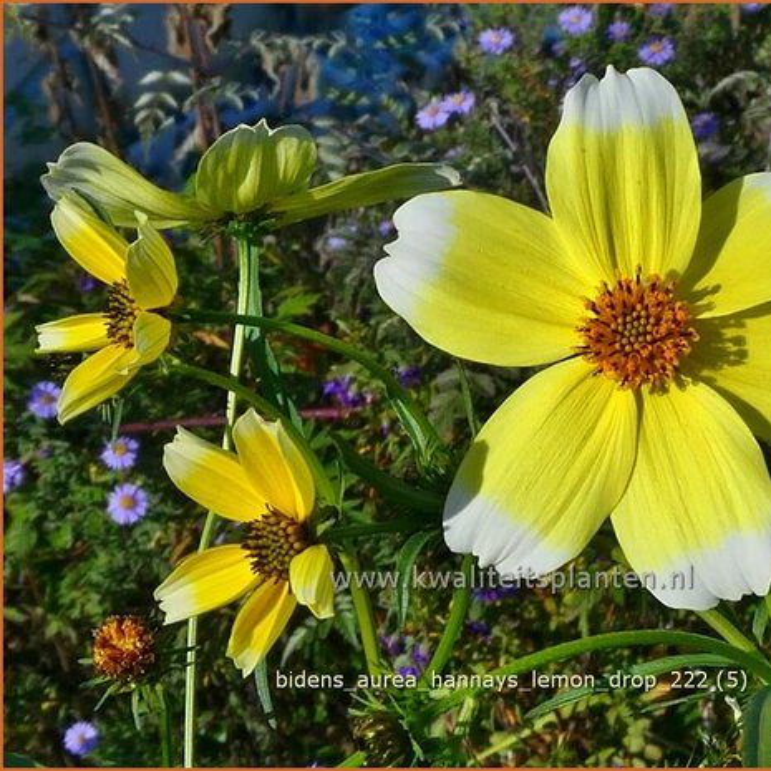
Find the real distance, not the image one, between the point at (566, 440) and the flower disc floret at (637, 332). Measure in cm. 1.3
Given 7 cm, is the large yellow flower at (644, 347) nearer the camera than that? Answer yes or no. no
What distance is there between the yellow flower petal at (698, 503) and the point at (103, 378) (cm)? 5.9
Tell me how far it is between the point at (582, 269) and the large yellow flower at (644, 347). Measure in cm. 1.1
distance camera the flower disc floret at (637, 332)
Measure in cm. 16.8
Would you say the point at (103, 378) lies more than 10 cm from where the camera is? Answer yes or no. yes
